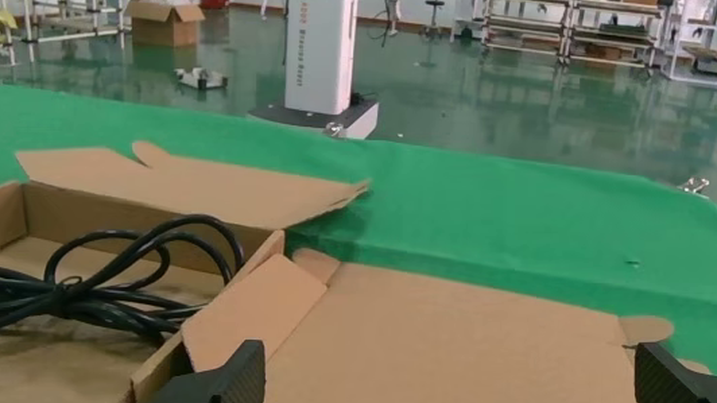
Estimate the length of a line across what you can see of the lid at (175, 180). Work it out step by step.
Actual size ~ 31.2 cm
Edges: (20, 152), (335, 209)
Size in the image = sqrt((335 - 20)**2 + (209 - 152)**2) = 320 px
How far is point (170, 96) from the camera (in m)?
3.557
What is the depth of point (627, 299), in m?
0.471
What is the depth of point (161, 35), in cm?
500.9
